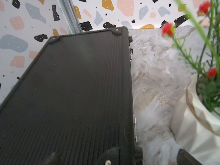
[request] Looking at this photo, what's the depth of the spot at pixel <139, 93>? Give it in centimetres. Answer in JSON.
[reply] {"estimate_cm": 22.4}
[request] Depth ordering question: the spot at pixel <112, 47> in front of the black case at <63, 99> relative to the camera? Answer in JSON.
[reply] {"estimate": false}
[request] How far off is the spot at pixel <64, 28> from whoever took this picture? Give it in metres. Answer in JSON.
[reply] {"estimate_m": 0.437}
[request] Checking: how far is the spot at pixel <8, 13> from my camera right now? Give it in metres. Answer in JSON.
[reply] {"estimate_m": 0.303}
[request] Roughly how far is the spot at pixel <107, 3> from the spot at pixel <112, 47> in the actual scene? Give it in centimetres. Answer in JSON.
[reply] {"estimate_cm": 21.9}
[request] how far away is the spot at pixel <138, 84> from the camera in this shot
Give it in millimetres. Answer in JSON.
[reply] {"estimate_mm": 239}
